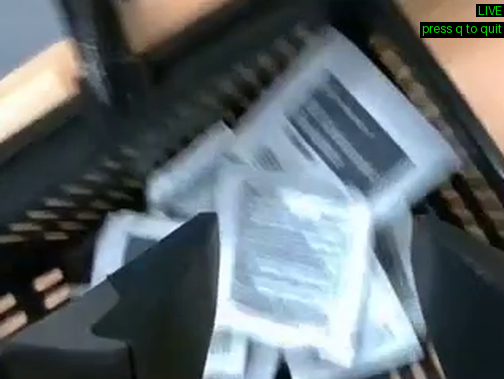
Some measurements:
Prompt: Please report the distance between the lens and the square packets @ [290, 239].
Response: 152 millimetres

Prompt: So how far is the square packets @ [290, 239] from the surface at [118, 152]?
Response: 61 millimetres

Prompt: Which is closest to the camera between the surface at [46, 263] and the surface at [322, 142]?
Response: the surface at [322, 142]

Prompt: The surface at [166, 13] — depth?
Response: 174 millimetres

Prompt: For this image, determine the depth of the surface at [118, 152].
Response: 165 millimetres

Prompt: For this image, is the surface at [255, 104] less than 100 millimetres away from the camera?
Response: nope

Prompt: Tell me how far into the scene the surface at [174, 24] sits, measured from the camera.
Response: 173 millimetres

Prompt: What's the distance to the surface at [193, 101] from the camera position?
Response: 163 millimetres

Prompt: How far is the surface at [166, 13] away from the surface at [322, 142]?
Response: 71 millimetres

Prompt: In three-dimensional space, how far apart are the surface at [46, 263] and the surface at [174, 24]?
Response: 104 millimetres

